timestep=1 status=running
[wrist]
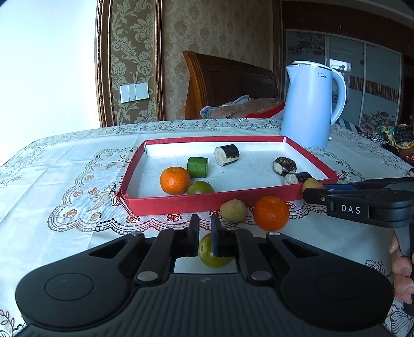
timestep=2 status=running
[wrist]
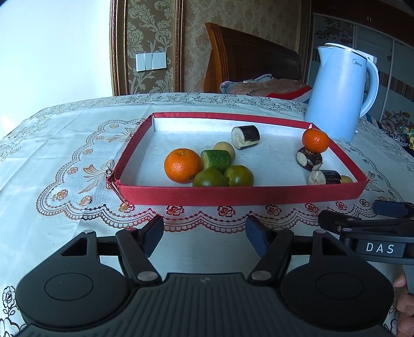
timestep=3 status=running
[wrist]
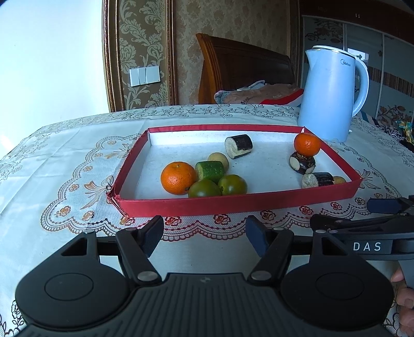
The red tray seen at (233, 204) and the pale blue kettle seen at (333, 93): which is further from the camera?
the pale blue kettle
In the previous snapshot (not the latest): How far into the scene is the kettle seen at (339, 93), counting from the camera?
345 millimeters
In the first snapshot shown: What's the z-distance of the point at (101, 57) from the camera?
690 millimeters
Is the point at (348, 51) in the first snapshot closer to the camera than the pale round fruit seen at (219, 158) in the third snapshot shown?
no
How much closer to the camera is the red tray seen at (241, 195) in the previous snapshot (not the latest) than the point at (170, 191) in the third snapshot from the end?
70 millimeters
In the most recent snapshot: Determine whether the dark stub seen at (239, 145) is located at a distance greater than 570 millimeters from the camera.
no
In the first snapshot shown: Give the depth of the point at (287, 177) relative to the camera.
272 millimeters
